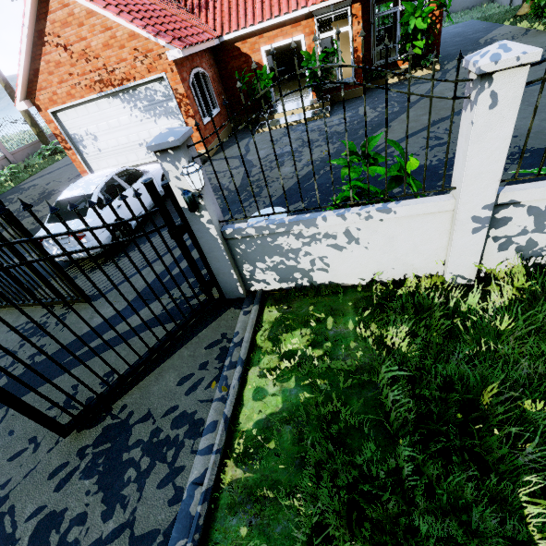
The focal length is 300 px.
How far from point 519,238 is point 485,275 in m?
0.57

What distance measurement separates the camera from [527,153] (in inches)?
239

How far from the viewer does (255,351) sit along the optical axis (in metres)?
4.06

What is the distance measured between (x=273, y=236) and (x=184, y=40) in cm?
907

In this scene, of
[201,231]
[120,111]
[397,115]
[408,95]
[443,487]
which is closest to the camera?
[443,487]

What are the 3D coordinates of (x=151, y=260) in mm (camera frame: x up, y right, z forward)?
(280, -2705, 6593)

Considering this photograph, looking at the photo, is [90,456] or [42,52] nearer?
[90,456]

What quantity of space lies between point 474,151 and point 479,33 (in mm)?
19957

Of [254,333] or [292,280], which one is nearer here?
[254,333]

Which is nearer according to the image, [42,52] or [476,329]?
[476,329]

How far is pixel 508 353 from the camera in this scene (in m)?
2.93

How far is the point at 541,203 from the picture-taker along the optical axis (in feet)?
10.8

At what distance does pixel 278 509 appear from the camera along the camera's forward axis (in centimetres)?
265

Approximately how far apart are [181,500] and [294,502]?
3.74ft

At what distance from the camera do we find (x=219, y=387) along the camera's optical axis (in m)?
3.75

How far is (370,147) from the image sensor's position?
15.1 ft

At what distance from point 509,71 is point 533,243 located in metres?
2.09

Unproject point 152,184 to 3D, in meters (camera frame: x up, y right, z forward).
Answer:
(1.08, -1.47, 3.64)

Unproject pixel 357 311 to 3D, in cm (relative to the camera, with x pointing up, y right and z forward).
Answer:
(-55, 118, 415)

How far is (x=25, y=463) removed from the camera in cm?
357

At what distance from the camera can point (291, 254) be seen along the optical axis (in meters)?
4.32

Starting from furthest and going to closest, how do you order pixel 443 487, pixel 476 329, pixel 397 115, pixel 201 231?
pixel 397 115 > pixel 201 231 > pixel 476 329 > pixel 443 487

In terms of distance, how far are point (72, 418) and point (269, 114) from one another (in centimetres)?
1289
